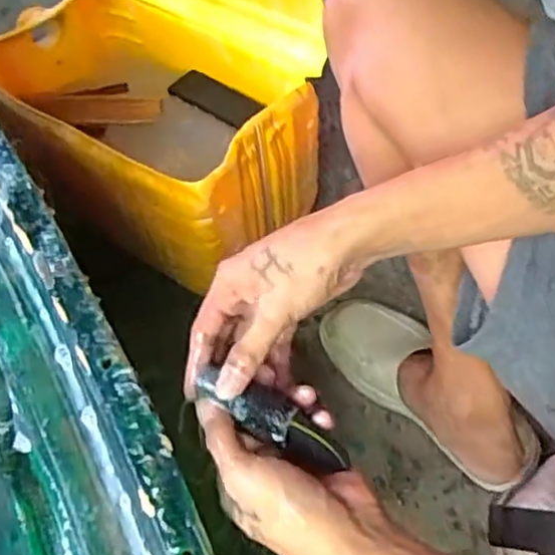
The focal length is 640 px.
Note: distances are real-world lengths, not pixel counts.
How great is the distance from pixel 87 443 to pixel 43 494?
0.039 m

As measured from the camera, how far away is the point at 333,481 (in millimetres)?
413

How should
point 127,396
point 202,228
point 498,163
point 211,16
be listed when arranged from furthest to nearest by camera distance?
point 211,16
point 202,228
point 127,396
point 498,163

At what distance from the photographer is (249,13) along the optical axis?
2.506 feet

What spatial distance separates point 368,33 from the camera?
451 mm

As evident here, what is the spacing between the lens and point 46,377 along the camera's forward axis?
442 mm

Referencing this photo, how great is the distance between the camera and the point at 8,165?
19.03 inches

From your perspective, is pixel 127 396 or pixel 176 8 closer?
pixel 127 396

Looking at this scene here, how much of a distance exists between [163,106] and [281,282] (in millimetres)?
533

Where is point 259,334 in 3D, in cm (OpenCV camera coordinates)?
(-1.1, 3.5, 42.1)

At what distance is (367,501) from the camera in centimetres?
39.9

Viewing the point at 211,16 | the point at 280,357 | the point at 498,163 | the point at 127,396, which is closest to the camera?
the point at 498,163

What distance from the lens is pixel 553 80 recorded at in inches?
17.32

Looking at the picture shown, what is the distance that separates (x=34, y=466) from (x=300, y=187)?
1.620 feet

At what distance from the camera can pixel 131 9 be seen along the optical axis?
873 mm

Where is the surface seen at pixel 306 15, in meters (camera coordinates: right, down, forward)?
(0.034, -0.301, 0.699)

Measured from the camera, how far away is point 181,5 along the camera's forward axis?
0.814 metres

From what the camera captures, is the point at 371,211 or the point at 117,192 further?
the point at 117,192

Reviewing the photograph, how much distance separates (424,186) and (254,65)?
47.0cm

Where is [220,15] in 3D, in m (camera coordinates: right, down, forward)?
(-0.074, -0.338, 0.787)

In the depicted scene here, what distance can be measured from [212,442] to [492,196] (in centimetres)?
23.3

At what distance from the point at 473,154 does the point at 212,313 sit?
0.203m
